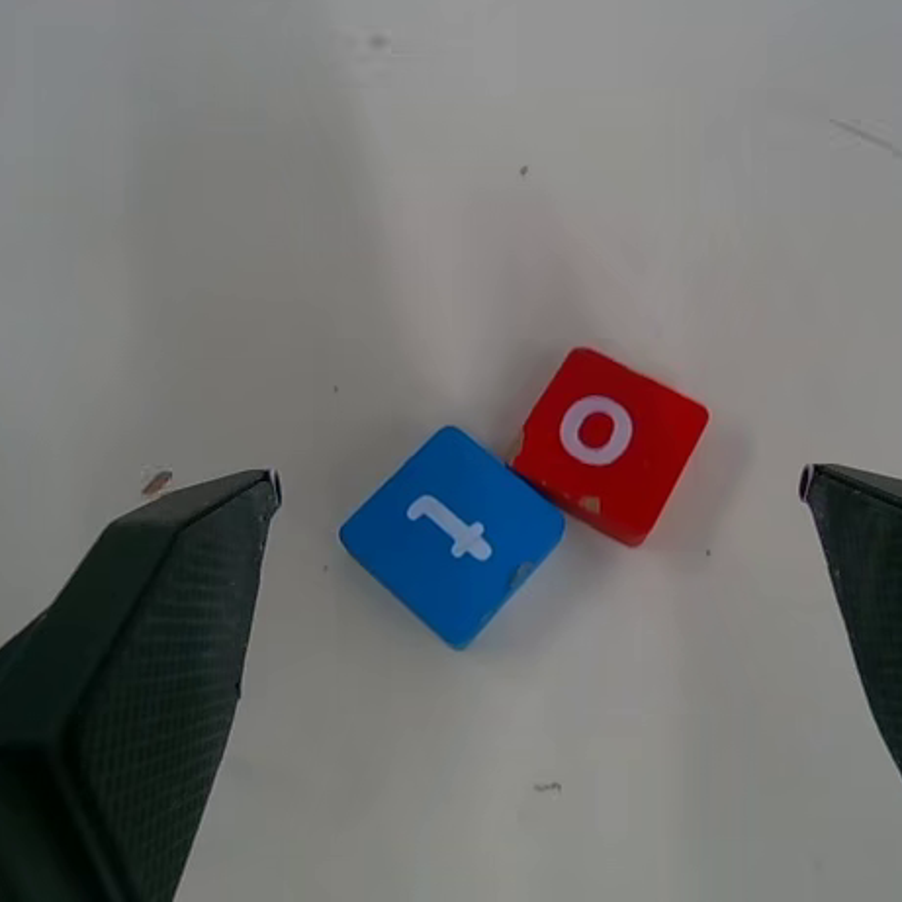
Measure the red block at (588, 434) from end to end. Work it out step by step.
Physical size ≈ 3.3 cm
Endpoints: (535, 407), (676, 480)
Apparent size = √((676 - 535)² + (480 - 407)²) = 159 px
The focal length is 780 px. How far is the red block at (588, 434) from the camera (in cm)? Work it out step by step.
Depth = focal length × physical size / apparent size = 780 × 3.3 / 159 = 16.2 cm
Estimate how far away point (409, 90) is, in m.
0.216
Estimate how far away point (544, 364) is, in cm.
18.2
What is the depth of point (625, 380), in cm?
16.4
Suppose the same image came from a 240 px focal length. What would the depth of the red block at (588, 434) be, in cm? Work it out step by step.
Depth = focal length × physical size / apparent size = 240 × 3.3 / 159 = 5.0 cm
